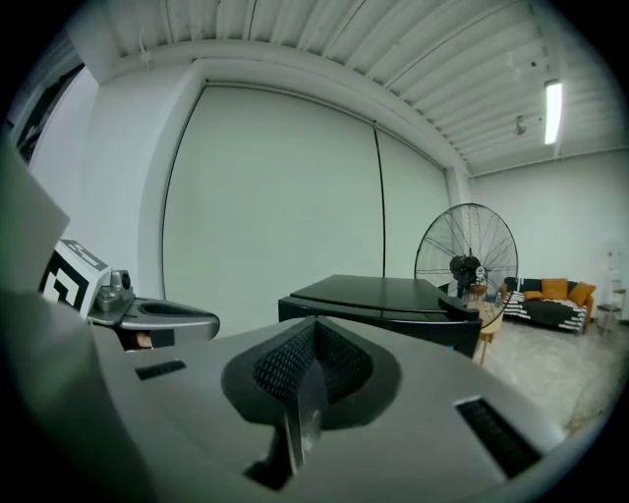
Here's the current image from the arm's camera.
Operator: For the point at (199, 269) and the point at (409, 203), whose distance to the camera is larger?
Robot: The point at (409, 203).
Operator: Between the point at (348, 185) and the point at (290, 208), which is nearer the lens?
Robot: The point at (290, 208).
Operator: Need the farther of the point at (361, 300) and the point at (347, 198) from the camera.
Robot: The point at (347, 198).
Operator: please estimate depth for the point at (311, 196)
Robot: 108.1 centimeters.
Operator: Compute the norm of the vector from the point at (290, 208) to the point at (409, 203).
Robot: 137.4 centimeters.
